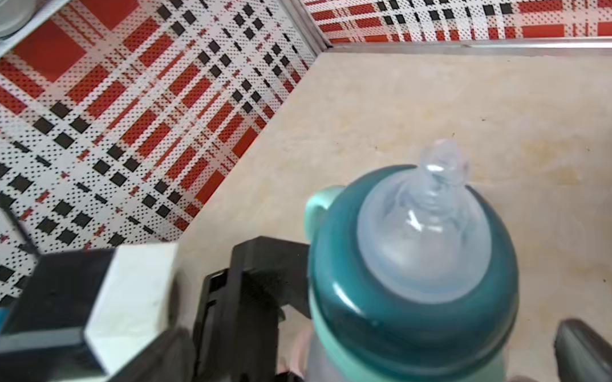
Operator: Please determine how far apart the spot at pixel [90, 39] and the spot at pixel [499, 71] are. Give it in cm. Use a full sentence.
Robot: The spot at pixel [90, 39] and the spot at pixel [499, 71] sit about 65.8 cm from each other.
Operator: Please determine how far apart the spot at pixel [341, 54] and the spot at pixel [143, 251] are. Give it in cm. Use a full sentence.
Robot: The spot at pixel [341, 54] and the spot at pixel [143, 251] sit about 76.9 cm from each other.
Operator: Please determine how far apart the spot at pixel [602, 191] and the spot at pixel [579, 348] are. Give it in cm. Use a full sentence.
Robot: The spot at pixel [602, 191] and the spot at pixel [579, 348] sit about 40.3 cm from each other.
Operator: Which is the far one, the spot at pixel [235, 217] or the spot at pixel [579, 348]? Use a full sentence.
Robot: Looking at the spot at pixel [235, 217] and the spot at pixel [579, 348], the one further back is the spot at pixel [235, 217].
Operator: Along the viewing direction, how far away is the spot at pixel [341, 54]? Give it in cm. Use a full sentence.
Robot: The z-distance from the camera to the spot at pixel [341, 54] is 83.7 cm.
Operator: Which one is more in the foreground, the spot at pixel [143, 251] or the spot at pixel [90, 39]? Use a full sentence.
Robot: Checking the spot at pixel [143, 251] against the spot at pixel [90, 39], the one with less depth is the spot at pixel [143, 251].
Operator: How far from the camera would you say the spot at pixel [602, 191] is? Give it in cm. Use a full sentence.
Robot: Looking through the camera, the spot at pixel [602, 191] is about 38.2 cm away.
